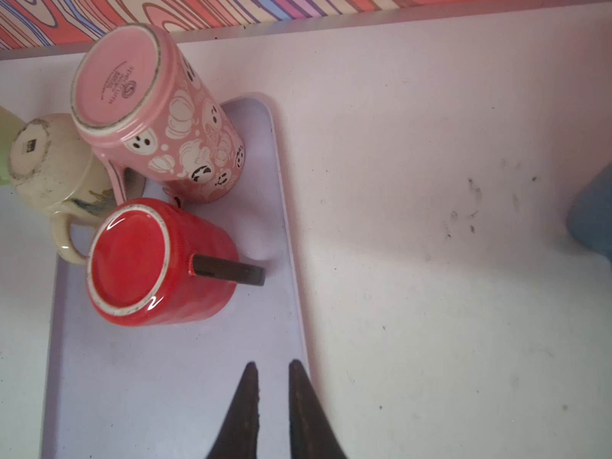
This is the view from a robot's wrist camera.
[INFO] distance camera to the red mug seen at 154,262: 15 centimeters
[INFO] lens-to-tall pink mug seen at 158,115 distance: 14 centimeters
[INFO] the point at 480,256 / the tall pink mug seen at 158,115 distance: 24 centimeters
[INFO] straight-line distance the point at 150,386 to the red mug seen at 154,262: 14 centimeters
